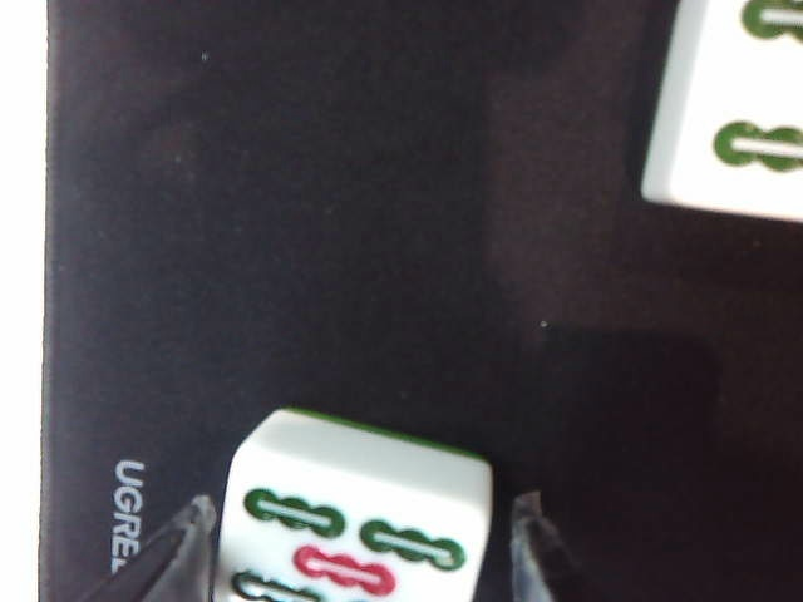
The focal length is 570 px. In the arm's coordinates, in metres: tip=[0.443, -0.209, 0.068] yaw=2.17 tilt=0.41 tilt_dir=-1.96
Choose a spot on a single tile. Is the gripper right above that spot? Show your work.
Single tile: at (358, 519)
Going straight down, the gripper lands at: (356, 530)
Error right in the image ≈ 0.001 m
Error up in the image ≈ 0.003 m
Image right, in the arm's axes = (cos(yaw), sin(yaw)) = (cos(2.17), sin(2.17)) = (-0.564, 0.826)
Image up, in the arm's axes = (-sin(yaw), cos(yaw)) = (-0.826, -0.564)
Move = error right · image right + error up · image up = 0.001 · (-0.564, 0.826) + 0.003 · (-0.826, -0.564) = (-0.003, -0.001) m
Goal = tip + move = (0.443, -0.209) + (-0.003, -0.001) = (0.440, -0.210) m
Distance to move = √((-0.003)² + (-0.001)²) = 0.003 m
Lined up (within 0.02 m)? 0.003 < 0.02, so yes
